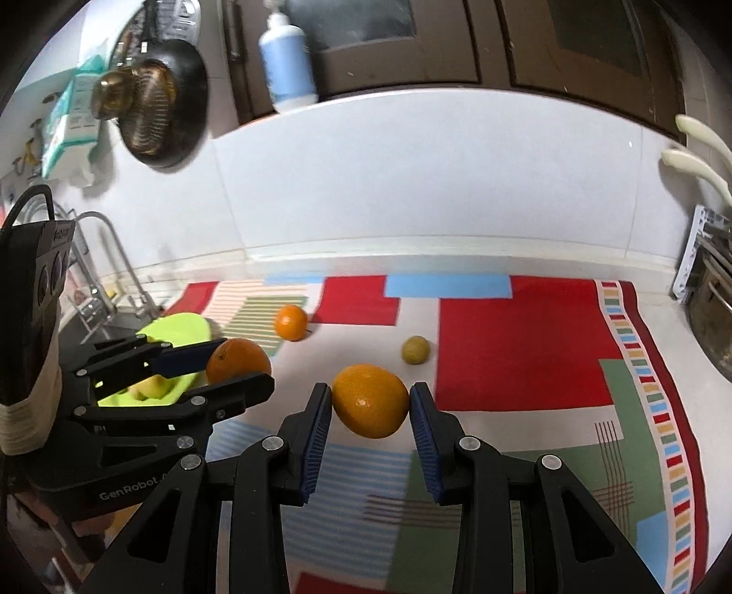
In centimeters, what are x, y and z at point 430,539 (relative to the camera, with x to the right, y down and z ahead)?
(3.9, 14.5, 13.6)

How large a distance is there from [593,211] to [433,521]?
1.257 feet

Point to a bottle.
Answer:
(288, 60)

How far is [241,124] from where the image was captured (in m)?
0.340

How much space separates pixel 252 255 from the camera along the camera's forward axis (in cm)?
42.1

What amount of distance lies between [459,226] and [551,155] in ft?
0.504

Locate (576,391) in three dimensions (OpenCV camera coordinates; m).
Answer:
(0.187, 0.070, 0.199)

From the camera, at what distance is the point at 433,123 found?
10.02 inches

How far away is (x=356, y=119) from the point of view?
26.7cm

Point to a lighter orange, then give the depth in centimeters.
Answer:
(371, 401), 10.8 centimeters

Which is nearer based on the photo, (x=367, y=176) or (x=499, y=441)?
(x=499, y=441)

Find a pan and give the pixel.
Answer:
(160, 114)

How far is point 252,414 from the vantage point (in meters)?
0.236

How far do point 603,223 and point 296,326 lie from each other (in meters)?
0.413

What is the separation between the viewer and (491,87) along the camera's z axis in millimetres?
251

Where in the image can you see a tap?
(129, 262)

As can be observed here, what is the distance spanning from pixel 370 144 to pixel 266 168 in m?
0.146

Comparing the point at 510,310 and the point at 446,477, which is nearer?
the point at 446,477

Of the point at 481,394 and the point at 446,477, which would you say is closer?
the point at 446,477

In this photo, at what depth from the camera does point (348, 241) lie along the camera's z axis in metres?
0.372

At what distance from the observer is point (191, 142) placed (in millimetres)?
293
